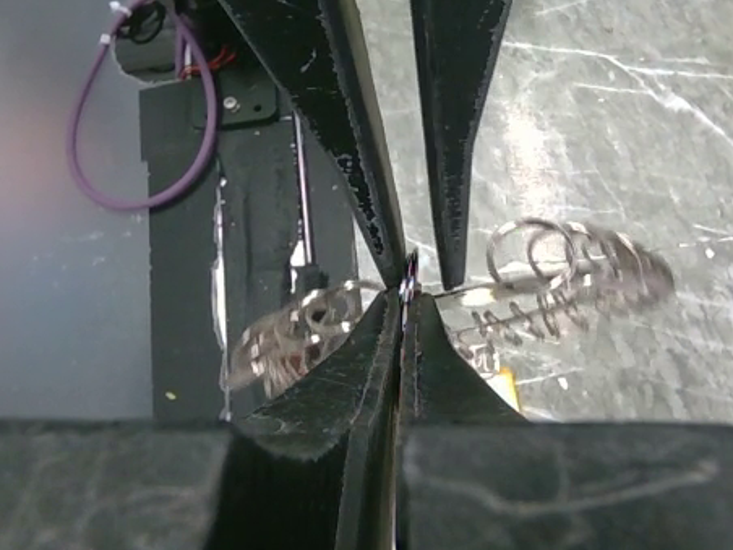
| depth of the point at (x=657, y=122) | 46.6cm |
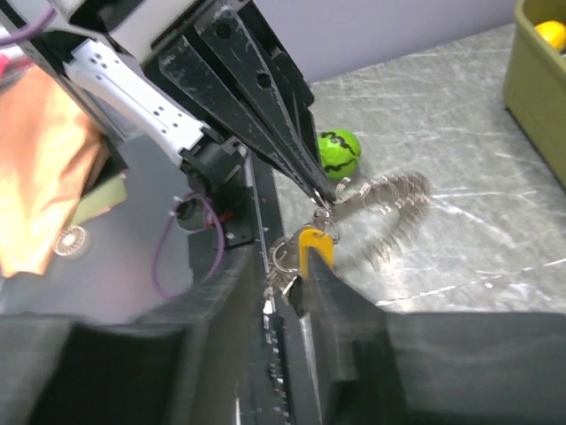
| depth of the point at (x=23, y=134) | 74.8cm |
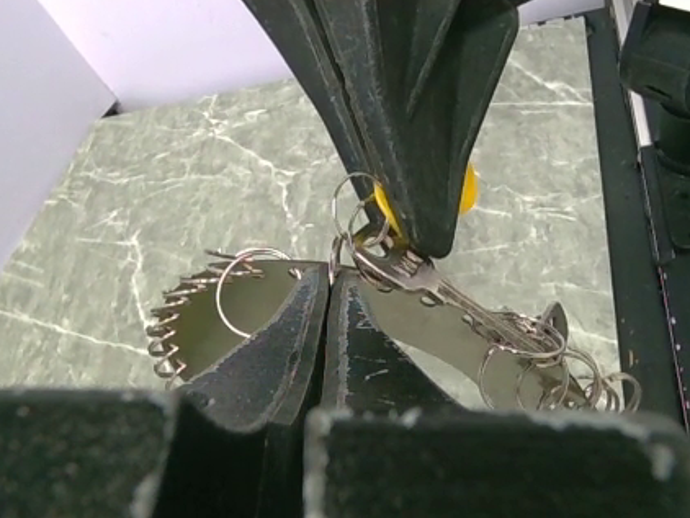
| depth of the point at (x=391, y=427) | 3.4cm |
